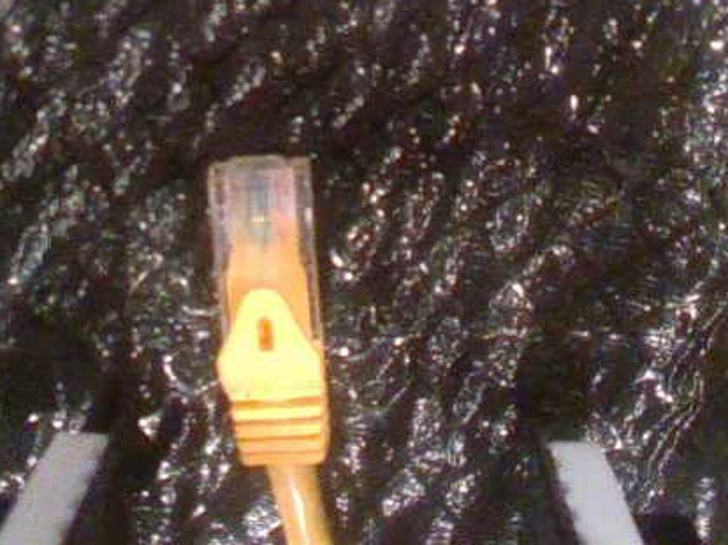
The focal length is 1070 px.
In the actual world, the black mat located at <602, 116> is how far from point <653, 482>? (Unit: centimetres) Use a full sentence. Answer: The black mat located at <602, 116> and point <653, 482> sit about 6.0 cm from each other.
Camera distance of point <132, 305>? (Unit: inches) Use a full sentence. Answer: Point <132, 305> appears at a camera distance of 5.4 in.
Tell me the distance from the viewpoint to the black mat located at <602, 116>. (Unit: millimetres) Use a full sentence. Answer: In this image, the depth of the black mat located at <602, 116> is roughly 133 mm.
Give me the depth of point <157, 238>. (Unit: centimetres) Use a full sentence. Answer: From the lens, point <157, 238> is about 13.3 cm away.
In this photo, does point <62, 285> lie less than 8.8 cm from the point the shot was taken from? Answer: no
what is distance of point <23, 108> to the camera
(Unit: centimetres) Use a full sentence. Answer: From the viewpoint of this photo, point <23, 108> is 12.3 cm away.
